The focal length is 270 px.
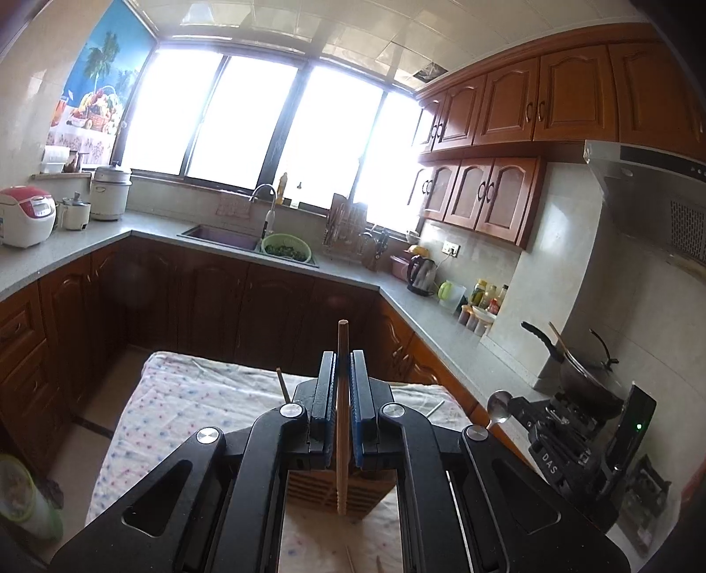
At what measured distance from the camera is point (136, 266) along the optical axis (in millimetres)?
1174

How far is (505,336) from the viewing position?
0.978 meters

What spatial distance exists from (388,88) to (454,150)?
1.000 meters

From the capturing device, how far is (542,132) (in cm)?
70.3

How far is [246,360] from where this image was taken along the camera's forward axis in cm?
151.2

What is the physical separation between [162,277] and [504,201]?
1760 mm

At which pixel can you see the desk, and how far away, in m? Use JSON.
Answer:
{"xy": [194, 397], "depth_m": 0.442}

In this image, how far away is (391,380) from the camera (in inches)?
46.68

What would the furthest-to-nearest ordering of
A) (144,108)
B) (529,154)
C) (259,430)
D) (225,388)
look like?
(144,108), (529,154), (225,388), (259,430)

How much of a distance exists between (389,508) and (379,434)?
1.369 ft

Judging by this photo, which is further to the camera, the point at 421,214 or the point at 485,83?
the point at 421,214

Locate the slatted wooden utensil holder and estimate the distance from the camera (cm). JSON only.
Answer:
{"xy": [329, 496], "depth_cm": 29.0}

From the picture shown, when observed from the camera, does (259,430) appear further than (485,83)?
No

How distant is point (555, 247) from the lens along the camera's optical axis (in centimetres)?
80.2

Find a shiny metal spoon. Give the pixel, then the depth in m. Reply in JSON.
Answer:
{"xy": [499, 403], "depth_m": 0.233}

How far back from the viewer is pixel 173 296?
1286mm

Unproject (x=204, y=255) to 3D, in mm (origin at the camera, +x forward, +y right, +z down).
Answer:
(1254, -683, -169)

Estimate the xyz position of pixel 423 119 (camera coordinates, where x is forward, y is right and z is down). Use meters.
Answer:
(1.675, 0.624, -1.264)

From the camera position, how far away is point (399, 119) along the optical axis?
1914 millimetres

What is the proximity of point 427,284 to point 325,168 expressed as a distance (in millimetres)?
1156

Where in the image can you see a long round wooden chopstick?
[341, 423]
